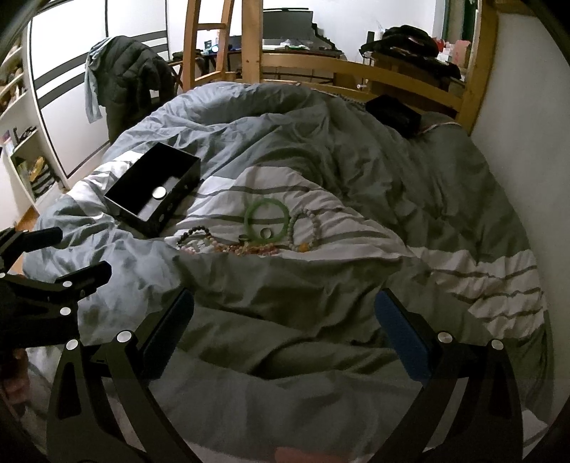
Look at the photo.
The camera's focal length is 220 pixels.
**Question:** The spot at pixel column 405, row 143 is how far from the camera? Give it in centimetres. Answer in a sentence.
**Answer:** In camera coordinates, the spot at pixel column 405, row 143 has a depth of 48.4 centimetres.

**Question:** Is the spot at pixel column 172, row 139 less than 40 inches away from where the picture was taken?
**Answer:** yes

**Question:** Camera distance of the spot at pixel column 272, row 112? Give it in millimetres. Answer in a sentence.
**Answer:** The range from the camera to the spot at pixel column 272, row 112 is 586 millimetres.

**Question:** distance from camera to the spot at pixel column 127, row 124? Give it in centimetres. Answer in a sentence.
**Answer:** In this image, the depth of the spot at pixel column 127, row 124 is roughly 113.9 centimetres.

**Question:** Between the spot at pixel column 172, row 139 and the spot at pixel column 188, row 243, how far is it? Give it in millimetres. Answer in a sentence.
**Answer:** The straight-line distance between the spot at pixel column 188, row 243 and the spot at pixel column 172, row 139 is 272 millimetres.

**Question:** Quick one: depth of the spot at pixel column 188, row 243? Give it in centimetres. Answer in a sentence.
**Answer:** The camera is separated from the spot at pixel column 188, row 243 by 34.0 centimetres.

